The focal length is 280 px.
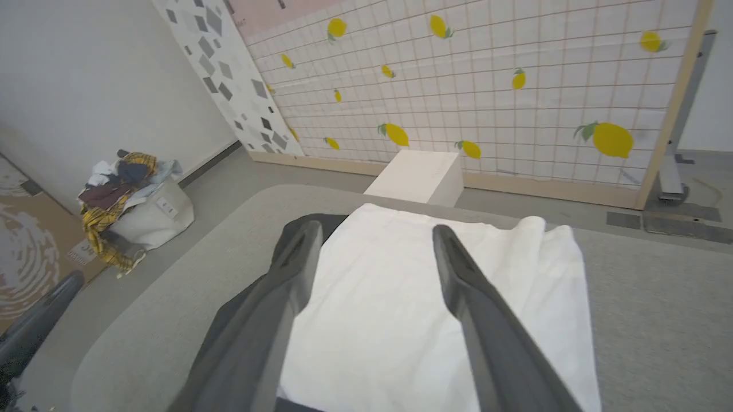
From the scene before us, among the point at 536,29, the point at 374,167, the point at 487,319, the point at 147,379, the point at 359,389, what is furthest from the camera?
the point at 374,167

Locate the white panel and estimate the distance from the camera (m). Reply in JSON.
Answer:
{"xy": [378, 309], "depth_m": 0.311}

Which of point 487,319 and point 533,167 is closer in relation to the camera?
point 487,319

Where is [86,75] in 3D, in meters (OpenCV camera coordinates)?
(-1.410, -0.653, 1.343)

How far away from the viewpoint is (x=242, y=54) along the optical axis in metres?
1.169

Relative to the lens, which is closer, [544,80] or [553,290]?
[553,290]

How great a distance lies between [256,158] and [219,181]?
0.288 m

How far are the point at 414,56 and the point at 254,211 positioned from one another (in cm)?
59.9

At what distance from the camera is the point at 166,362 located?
1.175 feet

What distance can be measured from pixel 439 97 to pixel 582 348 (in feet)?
2.426

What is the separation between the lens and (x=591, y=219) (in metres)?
0.736

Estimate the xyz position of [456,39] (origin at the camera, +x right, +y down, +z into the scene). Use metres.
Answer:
(0.227, -0.414, 0.695)

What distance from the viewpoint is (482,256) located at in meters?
0.326

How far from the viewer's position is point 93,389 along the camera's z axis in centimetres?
36.4

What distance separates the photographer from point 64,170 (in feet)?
4.486

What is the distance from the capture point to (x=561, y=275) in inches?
10.94

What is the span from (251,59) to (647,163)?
4.429 feet

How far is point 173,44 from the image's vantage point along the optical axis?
1.578 meters
